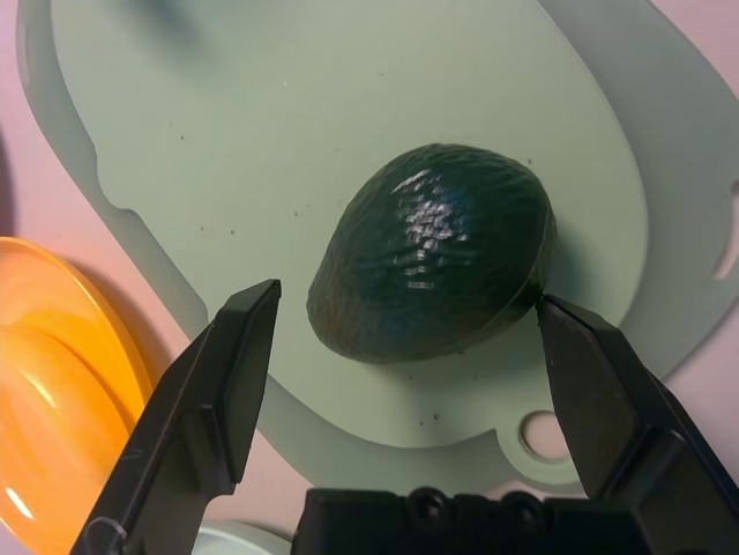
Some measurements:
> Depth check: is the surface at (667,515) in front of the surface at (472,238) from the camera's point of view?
Yes
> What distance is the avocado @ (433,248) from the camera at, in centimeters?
About 12.0 cm
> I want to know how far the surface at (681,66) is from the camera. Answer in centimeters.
About 13.8 cm
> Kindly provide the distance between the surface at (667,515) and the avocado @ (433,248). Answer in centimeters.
About 7.3 cm
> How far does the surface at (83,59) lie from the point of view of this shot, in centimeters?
About 24.2 cm
